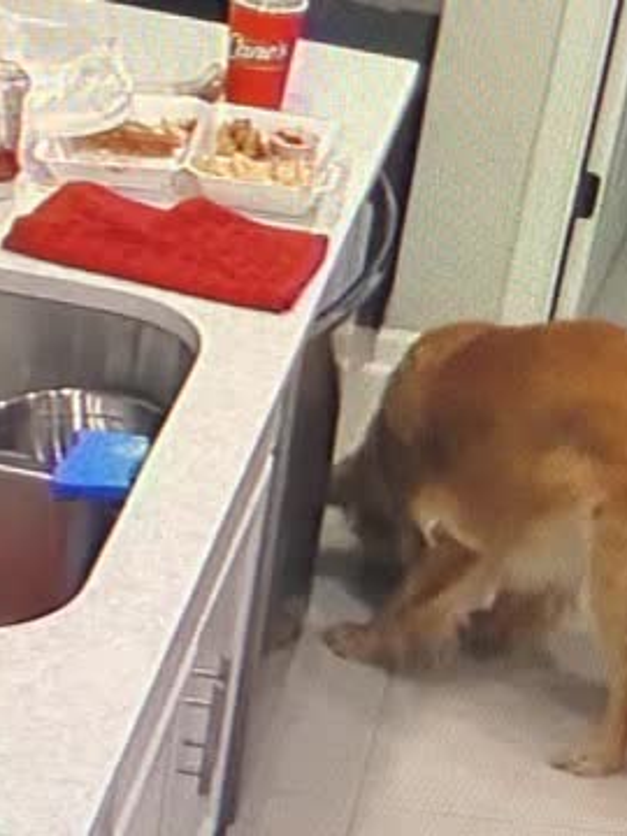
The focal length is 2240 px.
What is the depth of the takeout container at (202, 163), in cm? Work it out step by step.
Edges: (32, 139), (335, 176)
Real size ≈ 29.4 cm
Apparent size = √((335 - 32)² + (176 - 139)²) = 305 px
Depth = focal length · real size / apparent size = 2240 · 29.4 / 305 = 215.9 cm
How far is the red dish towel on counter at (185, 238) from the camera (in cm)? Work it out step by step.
Edges: (34, 208), (314, 275)
Real size ≈ 26.3 cm
Apparent size = √((314 - 34)² + (275 - 208)²) = 288 px
Depth = focal length · real size / apparent size = 2240 · 26.3 / 288 = 204.6 cm
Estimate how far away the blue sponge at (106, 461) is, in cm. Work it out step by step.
Edges: (56, 465), (142, 465)
Real size ≈ 6.8 cm
Apparent size = 142 - 56 = 86 px
Depth = focal length · real size / apparent size = 2240 · 6.8 / 86 = 177.1 cm
